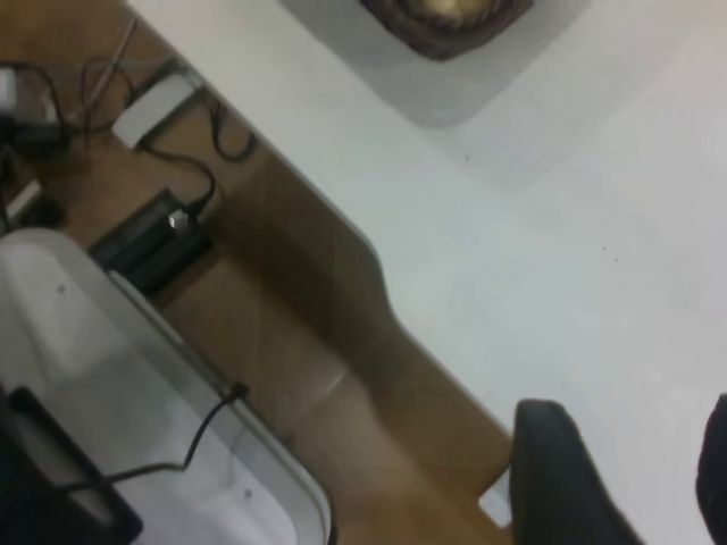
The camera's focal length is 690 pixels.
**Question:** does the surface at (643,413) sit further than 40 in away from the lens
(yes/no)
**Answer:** no

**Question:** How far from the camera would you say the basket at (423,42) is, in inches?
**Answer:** 15.2 in

